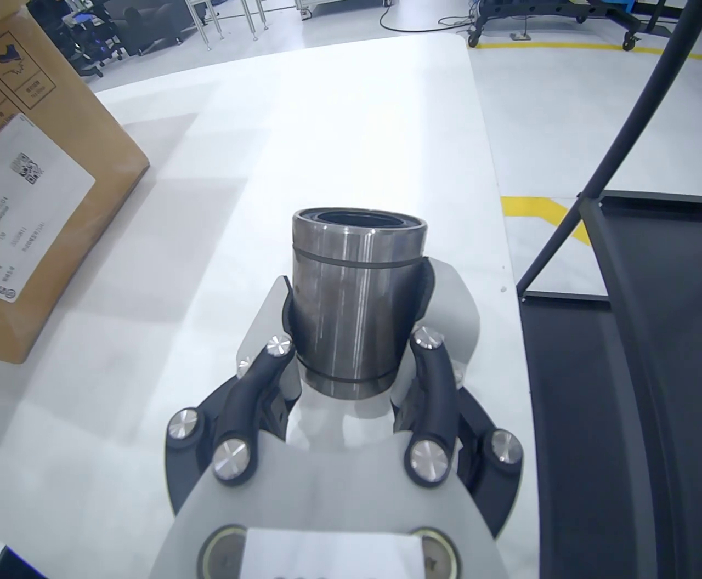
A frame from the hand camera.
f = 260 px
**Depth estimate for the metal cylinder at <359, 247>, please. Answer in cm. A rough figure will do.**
Roughly 8 cm

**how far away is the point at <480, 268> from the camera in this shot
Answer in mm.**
Roughly 165 mm

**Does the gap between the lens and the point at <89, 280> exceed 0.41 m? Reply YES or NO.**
NO

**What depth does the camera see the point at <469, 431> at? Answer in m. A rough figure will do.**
Roughly 0.08 m

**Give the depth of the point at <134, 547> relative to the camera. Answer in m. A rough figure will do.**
Roughly 0.13 m

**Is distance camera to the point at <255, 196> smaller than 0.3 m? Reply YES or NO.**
YES

